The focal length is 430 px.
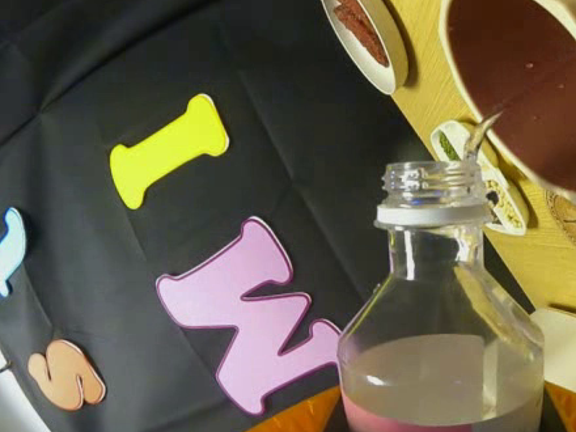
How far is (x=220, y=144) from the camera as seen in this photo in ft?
2.778

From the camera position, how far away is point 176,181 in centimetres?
86.4

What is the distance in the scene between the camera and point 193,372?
2.659 ft

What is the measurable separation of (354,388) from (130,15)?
3.545ft

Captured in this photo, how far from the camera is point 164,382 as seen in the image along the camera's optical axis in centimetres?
83.1

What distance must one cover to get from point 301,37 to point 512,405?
2.948ft

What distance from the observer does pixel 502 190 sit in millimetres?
396

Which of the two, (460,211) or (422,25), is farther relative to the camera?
(422,25)

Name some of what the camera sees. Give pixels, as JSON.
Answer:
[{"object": "clear glass bottle", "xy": [441, 342]}, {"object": "thin stream", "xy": [477, 135]}]

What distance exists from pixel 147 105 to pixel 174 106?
0.268 feet

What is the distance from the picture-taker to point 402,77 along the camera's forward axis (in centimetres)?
48.9

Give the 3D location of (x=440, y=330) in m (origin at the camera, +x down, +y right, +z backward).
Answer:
(0.034, 0.037, -0.100)

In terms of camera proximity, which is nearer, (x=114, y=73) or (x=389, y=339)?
(x=389, y=339)

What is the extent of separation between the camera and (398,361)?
0.101 meters

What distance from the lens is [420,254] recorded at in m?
0.106

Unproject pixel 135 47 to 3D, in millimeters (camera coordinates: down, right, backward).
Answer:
(-466, -432, -976)

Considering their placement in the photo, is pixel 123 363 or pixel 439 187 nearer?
pixel 439 187

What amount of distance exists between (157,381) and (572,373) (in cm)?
79.8
